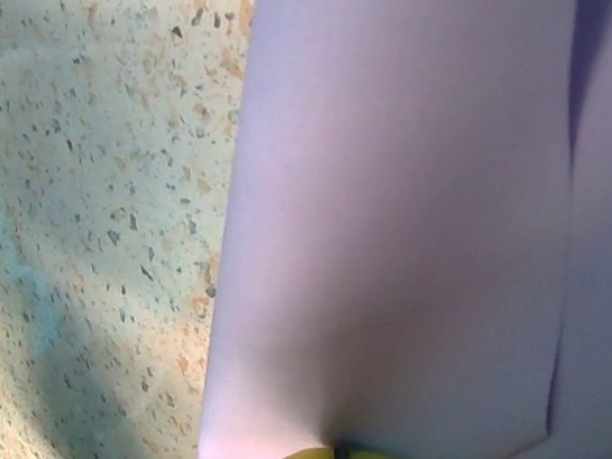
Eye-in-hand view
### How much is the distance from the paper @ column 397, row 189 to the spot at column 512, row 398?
2.7 cm

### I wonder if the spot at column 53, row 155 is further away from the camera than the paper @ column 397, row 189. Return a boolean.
True

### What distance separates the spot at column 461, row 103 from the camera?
6.4 cm

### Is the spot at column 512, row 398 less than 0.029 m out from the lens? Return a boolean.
False

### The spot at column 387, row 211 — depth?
7.3 cm

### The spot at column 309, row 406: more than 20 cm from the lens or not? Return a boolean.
False

